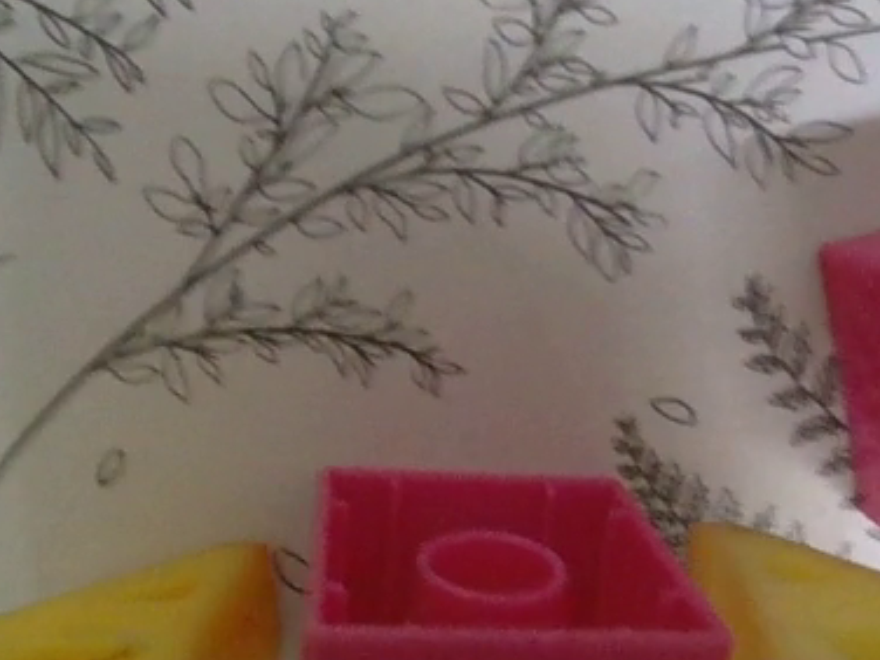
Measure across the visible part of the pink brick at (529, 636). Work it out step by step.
Physical span ≈ 3.0 cm
Endpoints: (305, 636), (726, 636)
Apparent span = 726 − 305 = 421 px
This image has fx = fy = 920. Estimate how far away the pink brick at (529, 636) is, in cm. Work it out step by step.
Distance from the camera = focal length × physical span / apparent span = 920 × 3.0 / 421 = 6.6 cm
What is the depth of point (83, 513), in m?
0.091
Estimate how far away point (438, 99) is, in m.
0.090
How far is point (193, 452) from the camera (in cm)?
9.2
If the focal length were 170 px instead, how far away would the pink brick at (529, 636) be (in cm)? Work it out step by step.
Distance from the camera = focal length × physical span / apparent span = 170 × 3.0 / 421 = 1.2 cm
